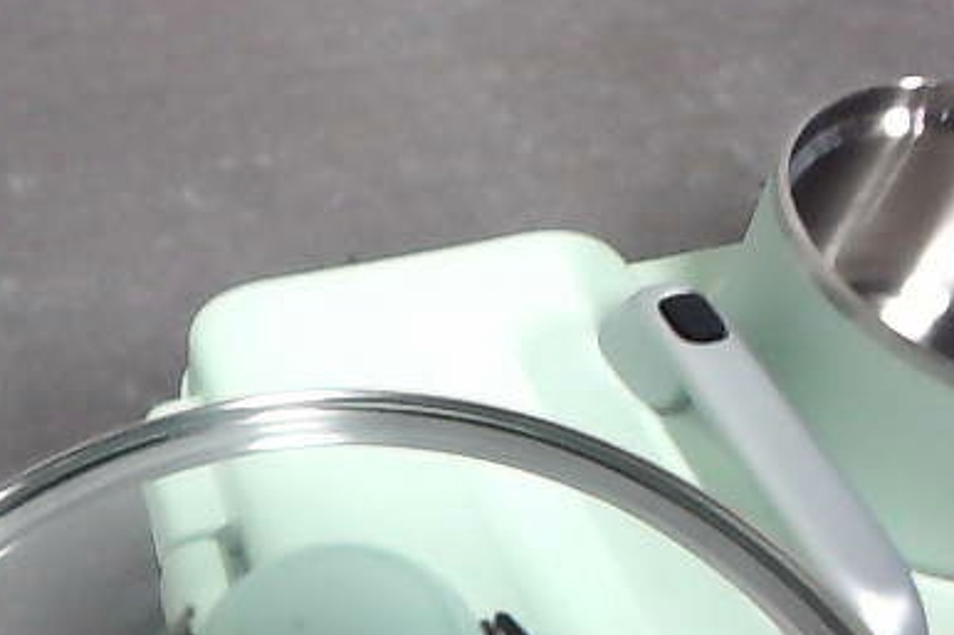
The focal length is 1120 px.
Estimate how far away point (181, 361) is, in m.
0.483
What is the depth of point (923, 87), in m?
0.404
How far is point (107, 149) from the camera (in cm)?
57.0
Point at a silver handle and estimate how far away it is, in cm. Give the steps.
Pixel: (666, 339)
Opposite edges: (628, 303), (923, 608)
Size in the image = sqrt((923 - 628)^2 + (608 - 303)^2) = 424 px
Real size: about 12.2 cm
Depth = focal length * real size / size in the image = 1120 * 12.2 / 424 = 32.2 cm
